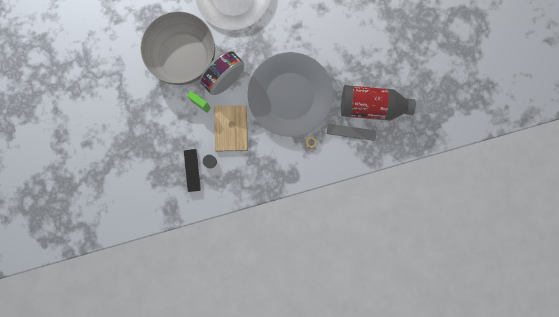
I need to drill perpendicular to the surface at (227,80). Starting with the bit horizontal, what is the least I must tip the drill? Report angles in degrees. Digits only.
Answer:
0
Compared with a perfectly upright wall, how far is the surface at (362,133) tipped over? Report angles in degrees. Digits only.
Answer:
90
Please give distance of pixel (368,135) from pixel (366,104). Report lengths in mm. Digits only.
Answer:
72
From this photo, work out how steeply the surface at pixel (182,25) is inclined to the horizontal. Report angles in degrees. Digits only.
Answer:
57
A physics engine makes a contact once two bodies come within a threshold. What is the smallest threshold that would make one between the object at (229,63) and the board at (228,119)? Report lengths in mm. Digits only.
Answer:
23
